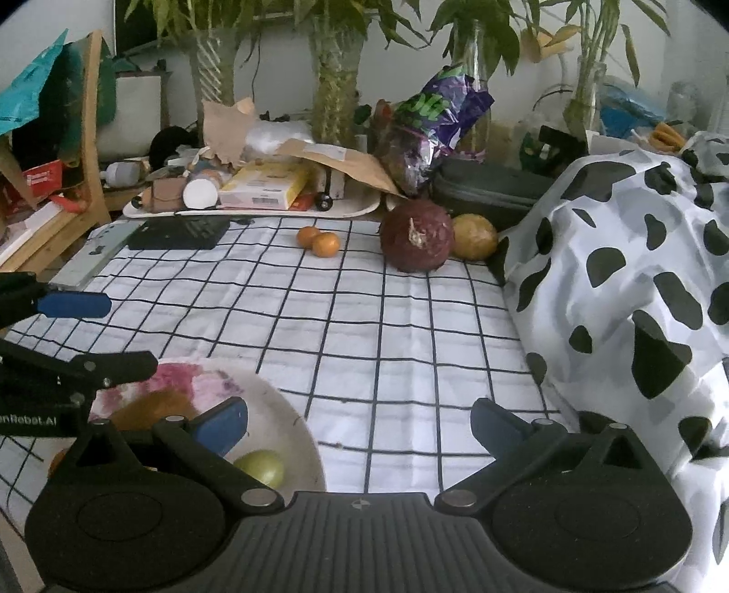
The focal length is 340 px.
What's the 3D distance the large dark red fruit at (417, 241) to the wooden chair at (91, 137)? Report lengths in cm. roughly 90.0 centimetres
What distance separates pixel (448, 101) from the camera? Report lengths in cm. roughly 39.0 centimetres
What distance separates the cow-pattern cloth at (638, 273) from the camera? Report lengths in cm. roughly 24.8 centimetres
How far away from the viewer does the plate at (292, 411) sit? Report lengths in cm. roughly 19.7 centimetres
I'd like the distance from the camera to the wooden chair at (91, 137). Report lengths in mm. roughly 590 millimetres
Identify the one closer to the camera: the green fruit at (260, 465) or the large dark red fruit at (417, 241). the green fruit
